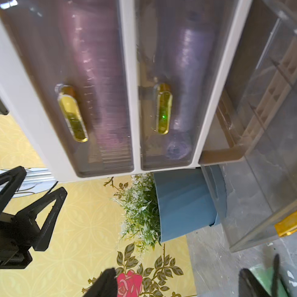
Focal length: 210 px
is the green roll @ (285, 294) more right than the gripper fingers yes
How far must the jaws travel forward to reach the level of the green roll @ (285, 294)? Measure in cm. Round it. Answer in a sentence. In the pointing direction, the distance still to close between the jaws and the green roll @ (285, 294) is 9 centimetres.
